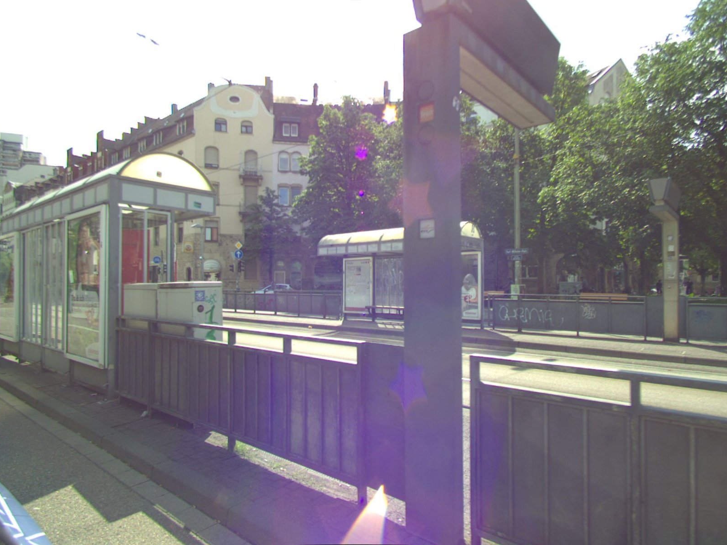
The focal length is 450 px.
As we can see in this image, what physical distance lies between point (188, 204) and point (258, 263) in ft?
128

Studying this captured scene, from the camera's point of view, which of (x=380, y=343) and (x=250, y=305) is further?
(x=250, y=305)

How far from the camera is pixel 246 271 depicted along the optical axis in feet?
144

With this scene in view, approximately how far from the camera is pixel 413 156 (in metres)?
2.42

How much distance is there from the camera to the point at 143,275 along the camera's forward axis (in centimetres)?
569

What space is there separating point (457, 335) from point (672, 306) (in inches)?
435

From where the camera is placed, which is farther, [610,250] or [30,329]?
[610,250]

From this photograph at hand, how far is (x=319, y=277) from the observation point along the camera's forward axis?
147 feet

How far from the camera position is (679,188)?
18.8 meters

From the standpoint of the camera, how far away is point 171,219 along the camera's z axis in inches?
273

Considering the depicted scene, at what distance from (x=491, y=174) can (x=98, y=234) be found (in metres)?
20.5

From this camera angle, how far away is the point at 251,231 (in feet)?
130

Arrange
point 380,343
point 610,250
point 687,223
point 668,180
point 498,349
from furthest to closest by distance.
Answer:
1. point 610,250
2. point 687,223
3. point 668,180
4. point 380,343
5. point 498,349

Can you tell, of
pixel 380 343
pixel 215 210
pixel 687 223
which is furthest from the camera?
pixel 687 223

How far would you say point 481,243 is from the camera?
12.4 m

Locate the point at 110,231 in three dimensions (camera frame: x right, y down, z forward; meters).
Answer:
(-2.93, -0.45, 5.21)

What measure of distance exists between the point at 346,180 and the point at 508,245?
11092 millimetres

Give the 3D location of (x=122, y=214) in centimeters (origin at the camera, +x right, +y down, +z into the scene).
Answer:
(-284, -66, 530)

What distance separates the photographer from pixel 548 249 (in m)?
24.2

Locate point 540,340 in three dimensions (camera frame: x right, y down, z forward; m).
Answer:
(3.83, 1.44, 9.85)

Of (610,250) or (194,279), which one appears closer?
(194,279)

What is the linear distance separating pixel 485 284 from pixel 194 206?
8.77 metres

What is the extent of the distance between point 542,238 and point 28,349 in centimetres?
2354
